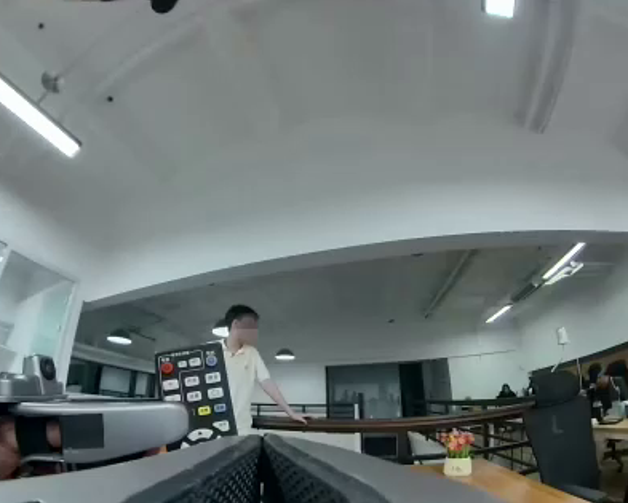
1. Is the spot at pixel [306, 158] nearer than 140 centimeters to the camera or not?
No
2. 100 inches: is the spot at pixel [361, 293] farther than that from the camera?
Yes
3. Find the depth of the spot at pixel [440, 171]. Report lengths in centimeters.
220.4 centimeters
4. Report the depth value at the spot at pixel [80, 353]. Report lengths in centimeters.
366.3 centimeters
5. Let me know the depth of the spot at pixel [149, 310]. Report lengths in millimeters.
4584 millimeters
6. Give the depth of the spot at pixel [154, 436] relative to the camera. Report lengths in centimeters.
9.2 centimeters
